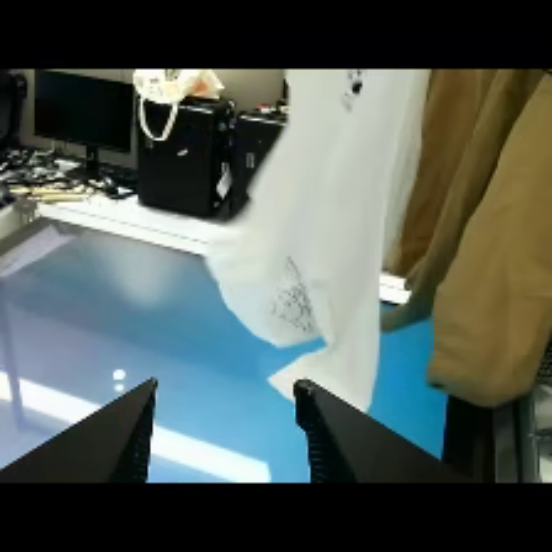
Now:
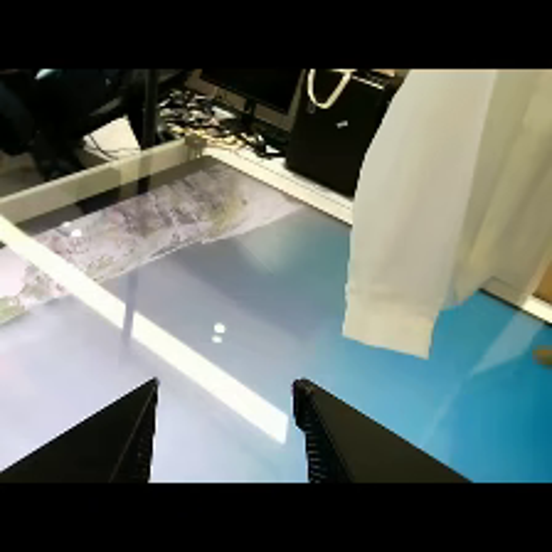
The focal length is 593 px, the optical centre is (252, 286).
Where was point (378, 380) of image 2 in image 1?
[241, 417]
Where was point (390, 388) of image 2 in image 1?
[254, 421]
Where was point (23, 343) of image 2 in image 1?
out of view
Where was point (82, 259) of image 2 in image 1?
out of view
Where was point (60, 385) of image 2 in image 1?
out of view
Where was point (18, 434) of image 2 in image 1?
out of view
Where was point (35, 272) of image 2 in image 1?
out of view
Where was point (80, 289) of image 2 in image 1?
out of view
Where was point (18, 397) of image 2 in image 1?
out of view
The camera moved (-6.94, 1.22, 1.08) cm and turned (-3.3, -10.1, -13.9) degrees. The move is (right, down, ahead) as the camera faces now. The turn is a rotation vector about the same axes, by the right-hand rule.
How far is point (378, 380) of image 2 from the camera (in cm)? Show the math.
In image 1: (241, 417)
Lens distortion: small
Corrected for the turn = (241, 417) rotated by (3.3, 10.1, 13.9) degrees = (318, 389)
Disparity in x = 318 - 378 = -60 px
Pixels from centre = 318 - 252 = 66 px
Depth = (focal length * move right - pixels from centre * move ahead) / disparity = (593 * (-6.94) - 66 * 1.08) / (-60) = (-4115.42 - 71.28) / (-60) = -4186.7 / (-60) = 69.8 cm
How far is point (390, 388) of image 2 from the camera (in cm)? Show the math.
In image 1: (254, 421)
Lens distortion: small
Corrected for the turn = (254, 421) rotated by (3.3, 10.1, 13.9) degrees = (329, 396)
Disparity in x = 329 - 390 = -61 px
Pixels from centre = 329 - 252 = 77 px
Depth = (focal length * move right - pixels from centre * move ahead) / disparity = (593 * (-6.94) - 77 * 1.08) / (-61) = (-4115.42 - 83.16) / (-61) = -4198.58 / (-61) = 68.8 cm
